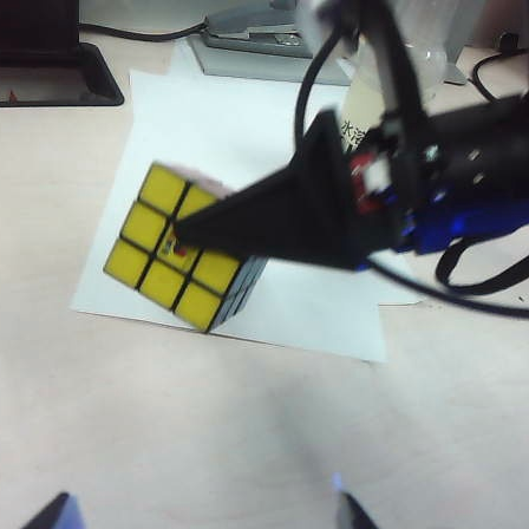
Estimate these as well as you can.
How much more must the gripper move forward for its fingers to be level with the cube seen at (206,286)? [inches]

Looking down the gripper's axis, the fingertips are behind the cube seen at (206,286) by 5.5 inches.

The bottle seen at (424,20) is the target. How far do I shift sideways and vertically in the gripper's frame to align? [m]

The sideways and vertical offset from the gripper's axis to the bottle seen at (424,20) is 0.120 meters right and 0.059 meters up.

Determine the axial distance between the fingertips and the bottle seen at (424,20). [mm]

The bottle seen at (424,20) lies ahead of the gripper tips, along the gripper axis, by 346 millimeters.

